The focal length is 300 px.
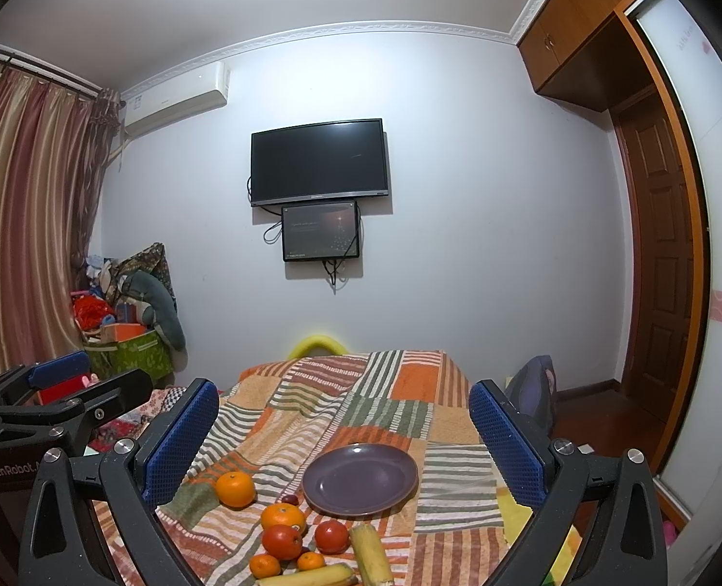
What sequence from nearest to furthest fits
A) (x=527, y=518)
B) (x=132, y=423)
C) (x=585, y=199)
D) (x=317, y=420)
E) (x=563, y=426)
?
1. (x=527, y=518)
2. (x=317, y=420)
3. (x=132, y=423)
4. (x=563, y=426)
5. (x=585, y=199)

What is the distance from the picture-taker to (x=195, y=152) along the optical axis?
1.524 m

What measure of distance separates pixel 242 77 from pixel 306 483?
2.122 metres

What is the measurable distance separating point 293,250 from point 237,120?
0.936 metres

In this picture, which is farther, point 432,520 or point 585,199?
point 585,199

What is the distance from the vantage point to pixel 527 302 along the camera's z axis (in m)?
1.545

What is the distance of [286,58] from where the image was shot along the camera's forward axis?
1436 millimetres

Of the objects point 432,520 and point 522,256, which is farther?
point 522,256

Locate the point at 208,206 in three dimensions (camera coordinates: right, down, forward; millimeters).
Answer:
(-892, -519, 1556)

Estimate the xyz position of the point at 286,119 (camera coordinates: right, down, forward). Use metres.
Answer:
(-0.417, -1.014, 1.487)

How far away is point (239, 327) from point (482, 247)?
1440mm

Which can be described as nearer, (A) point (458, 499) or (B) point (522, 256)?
(A) point (458, 499)

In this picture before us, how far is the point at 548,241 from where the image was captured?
1503 millimetres

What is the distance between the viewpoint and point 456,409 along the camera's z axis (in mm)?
661

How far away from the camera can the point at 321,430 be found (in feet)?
1.962

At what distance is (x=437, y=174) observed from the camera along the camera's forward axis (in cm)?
149.3

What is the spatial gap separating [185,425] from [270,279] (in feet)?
5.151

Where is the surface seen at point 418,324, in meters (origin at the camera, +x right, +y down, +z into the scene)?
(0.308, 0.166, 1.582)

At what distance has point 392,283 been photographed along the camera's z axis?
1.565 meters

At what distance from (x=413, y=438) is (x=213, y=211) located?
1.591m

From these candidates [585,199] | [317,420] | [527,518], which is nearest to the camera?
[527,518]

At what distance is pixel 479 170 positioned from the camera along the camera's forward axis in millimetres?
1480

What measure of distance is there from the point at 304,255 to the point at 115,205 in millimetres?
1570
